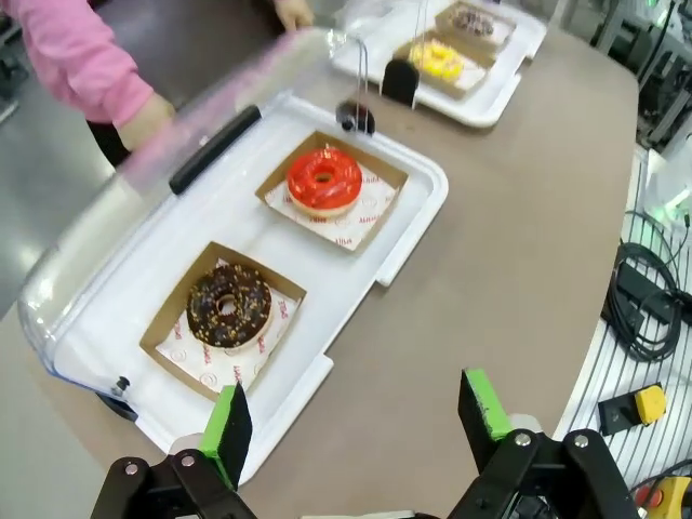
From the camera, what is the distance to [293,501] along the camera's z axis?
337 mm

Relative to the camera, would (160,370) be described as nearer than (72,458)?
Yes

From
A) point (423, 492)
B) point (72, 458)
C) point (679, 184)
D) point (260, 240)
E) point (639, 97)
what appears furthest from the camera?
point (639, 97)

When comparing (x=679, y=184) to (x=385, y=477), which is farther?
(x=679, y=184)

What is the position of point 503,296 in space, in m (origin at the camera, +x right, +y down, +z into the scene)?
(0.187, 0.037, 0.438)

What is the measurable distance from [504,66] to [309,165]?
0.453 meters

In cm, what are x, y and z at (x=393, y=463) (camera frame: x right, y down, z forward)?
(4.8, 19.9, 35.8)

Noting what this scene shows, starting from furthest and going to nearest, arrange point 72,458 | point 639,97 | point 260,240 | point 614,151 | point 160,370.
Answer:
point 639,97 → point 72,458 → point 614,151 → point 260,240 → point 160,370

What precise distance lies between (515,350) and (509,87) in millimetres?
436

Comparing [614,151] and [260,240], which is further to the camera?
[614,151]

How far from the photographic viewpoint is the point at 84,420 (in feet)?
1.175

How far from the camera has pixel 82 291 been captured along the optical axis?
9.66 inches

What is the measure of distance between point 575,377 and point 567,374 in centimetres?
1.3

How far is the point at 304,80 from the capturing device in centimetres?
32.7

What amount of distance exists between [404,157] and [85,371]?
46.6 cm

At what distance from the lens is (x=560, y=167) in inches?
20.91

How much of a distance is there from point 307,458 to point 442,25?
0.755 m

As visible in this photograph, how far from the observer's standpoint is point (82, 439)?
347 millimetres

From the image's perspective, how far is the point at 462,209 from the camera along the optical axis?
0.489 meters

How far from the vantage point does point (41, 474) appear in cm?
72.0

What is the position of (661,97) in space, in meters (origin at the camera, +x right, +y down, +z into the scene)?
(1.988, -1.053, 1.708)

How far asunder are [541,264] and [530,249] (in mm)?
24

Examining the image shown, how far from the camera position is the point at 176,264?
17.36 inches
